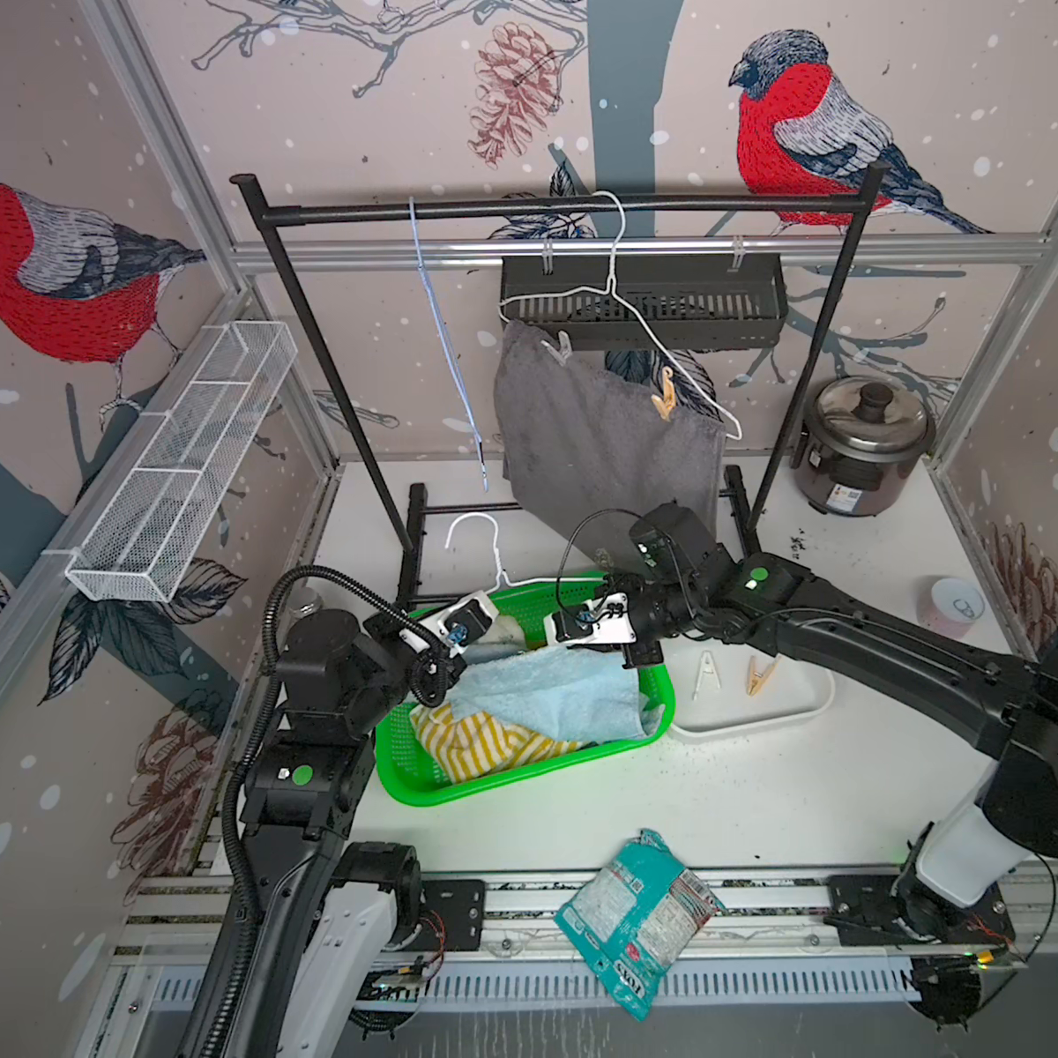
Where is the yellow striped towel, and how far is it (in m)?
(465, 743), 0.818 m
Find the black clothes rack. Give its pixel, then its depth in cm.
(855, 197), 66.6 cm
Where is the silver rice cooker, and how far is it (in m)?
(864, 436), 1.005 m
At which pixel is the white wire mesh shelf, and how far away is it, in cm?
(138, 539), 71.9 cm
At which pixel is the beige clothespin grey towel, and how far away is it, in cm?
(564, 352), 81.8 cm
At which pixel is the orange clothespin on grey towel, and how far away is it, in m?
(665, 405), 0.755 m
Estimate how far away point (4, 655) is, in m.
0.57
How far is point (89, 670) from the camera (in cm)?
71.2
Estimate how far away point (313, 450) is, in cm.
123.2
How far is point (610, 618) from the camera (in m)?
0.63
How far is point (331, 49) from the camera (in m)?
0.78
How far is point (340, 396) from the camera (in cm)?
81.7
